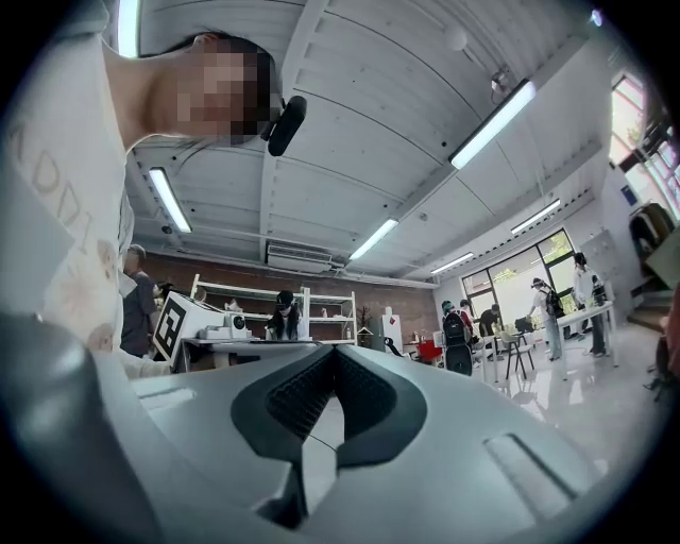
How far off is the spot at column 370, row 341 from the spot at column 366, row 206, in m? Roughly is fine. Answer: Just about 3.14 m.
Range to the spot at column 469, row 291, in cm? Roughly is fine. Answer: Depth: 444 cm.
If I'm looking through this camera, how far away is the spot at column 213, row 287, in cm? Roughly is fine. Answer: 237 cm.
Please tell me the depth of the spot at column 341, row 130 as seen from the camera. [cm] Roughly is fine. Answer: It's 131 cm away.
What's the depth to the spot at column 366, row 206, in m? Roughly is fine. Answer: Estimated at 2.33 m.
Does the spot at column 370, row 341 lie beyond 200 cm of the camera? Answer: yes
